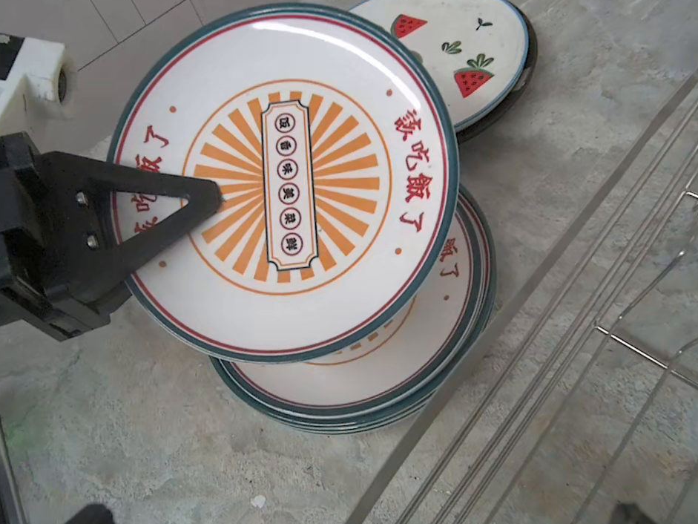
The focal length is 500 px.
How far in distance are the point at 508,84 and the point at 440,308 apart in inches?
7.51

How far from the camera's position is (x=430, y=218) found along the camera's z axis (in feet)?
0.748

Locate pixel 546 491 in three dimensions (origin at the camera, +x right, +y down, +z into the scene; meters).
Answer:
(0.105, 0.114, 0.269)

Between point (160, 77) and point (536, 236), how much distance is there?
259mm

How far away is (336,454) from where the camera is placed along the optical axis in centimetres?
30.7

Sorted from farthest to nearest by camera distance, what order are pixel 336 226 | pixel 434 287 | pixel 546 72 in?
pixel 546 72
pixel 434 287
pixel 336 226

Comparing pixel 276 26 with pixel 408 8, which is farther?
pixel 408 8

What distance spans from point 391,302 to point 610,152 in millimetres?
252

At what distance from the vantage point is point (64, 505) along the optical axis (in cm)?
33.1

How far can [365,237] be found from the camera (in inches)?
9.42

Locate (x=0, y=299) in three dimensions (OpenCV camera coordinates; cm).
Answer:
(-13.5, 1.3, 19.3)

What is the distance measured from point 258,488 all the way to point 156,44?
49.5 centimetres

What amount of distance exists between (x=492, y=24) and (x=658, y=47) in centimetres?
13.9

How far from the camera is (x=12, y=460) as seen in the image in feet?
1.176

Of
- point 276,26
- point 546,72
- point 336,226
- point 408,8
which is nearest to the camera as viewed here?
point 336,226

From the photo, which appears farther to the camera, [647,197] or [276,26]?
[647,197]

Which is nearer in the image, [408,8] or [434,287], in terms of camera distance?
[434,287]

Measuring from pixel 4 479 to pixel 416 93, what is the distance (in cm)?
36.3

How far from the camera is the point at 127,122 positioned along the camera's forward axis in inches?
10.21

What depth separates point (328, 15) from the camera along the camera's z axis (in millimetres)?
259

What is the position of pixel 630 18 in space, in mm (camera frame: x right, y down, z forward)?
(253, -204, 444)

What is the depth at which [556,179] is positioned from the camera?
372 mm

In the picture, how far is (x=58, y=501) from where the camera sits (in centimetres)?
33.4
